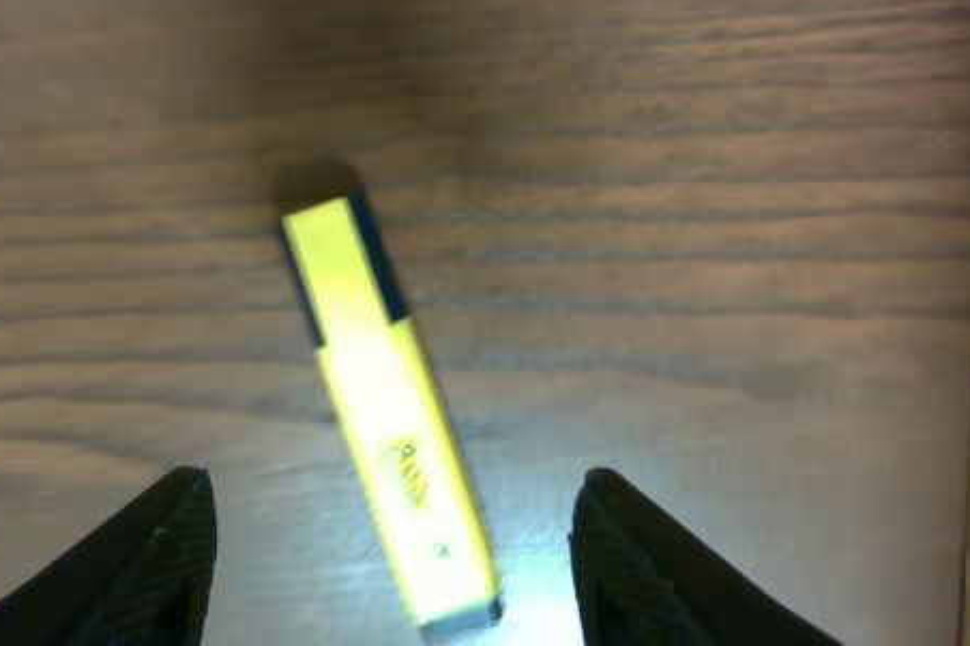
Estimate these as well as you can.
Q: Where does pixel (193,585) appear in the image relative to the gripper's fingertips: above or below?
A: below
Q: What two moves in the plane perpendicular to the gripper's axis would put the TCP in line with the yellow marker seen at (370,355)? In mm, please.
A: 3 mm left, 22 mm down
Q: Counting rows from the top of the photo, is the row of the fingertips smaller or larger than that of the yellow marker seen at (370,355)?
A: larger
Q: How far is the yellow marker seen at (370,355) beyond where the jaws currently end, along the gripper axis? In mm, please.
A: 70 mm
